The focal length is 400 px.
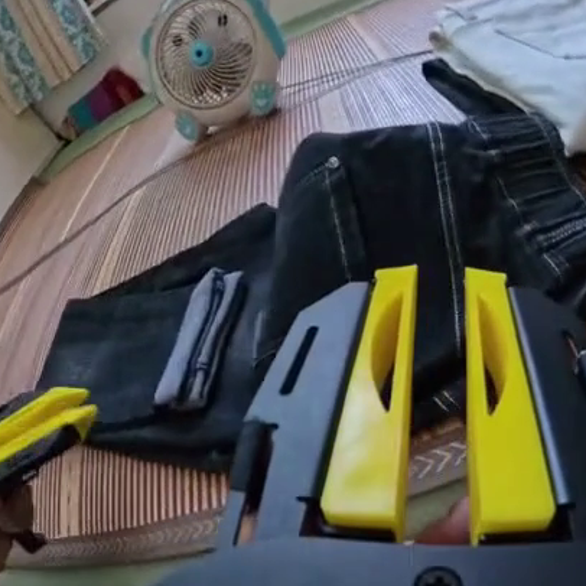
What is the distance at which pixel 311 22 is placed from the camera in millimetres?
1388

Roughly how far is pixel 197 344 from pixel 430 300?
26.0 cm

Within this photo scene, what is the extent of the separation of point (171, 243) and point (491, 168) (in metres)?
0.519

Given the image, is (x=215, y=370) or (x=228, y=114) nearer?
(x=215, y=370)

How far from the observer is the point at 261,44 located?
2.561ft

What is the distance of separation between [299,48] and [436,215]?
109.3 cm

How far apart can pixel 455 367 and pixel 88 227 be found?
96.1 centimetres

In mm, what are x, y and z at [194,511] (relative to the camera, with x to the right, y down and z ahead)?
(-105, 200, 359)

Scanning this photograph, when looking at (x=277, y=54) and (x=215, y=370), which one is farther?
(x=277, y=54)

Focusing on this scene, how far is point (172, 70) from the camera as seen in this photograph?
2.788 ft

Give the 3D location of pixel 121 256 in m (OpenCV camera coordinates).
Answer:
(-0.322, -0.063, 0.746)

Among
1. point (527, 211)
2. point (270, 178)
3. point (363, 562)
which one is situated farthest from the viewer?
point (270, 178)

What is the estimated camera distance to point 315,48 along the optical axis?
1075 mm

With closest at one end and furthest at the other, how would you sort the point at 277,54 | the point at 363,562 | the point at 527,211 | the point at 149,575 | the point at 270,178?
the point at 363,562
the point at 527,211
the point at 149,575
the point at 270,178
the point at 277,54

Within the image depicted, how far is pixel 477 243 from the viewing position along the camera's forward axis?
32.1cm

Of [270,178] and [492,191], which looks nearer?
[492,191]

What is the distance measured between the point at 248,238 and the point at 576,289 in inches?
14.99

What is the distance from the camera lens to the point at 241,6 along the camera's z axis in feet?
2.446

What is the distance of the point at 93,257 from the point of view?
2.707ft

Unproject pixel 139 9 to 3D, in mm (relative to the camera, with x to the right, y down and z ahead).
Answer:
(-797, -1213, 1562)

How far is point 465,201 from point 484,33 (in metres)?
0.310

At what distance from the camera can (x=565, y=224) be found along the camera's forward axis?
0.902ft

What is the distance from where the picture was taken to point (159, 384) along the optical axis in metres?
0.446
